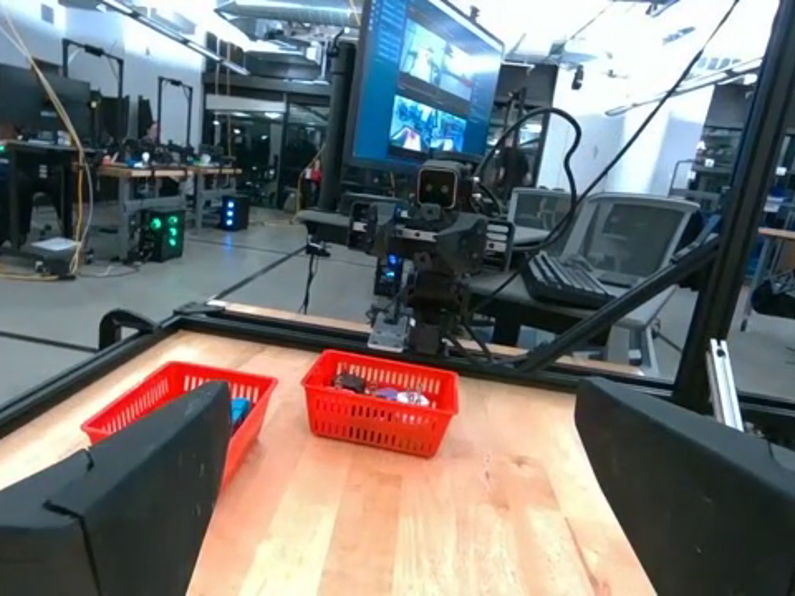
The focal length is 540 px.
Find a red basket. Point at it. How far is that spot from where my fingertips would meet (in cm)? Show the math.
Where the fingertips would meet: pixel (402, 397), depth ≈ 11.0 cm
Red basket: pixel (350, 416), depth ≈ 52.3 cm
Forward = object depth − fingertip depth = 52.3 − 11.0 = 41.3 cm
Right of the fingertips ≈ -1.2 cm
Down from the fingertips ≈ 9.1 cm
Total distance = √(forward² + right² + down²) = √(41.3² + (-1.2)² + 9.1²) = 42.3 cm
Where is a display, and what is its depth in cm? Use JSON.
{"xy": [426, 50], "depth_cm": 121.9}
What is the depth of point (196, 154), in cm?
523.2
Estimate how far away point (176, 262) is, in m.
4.767
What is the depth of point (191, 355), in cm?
70.7
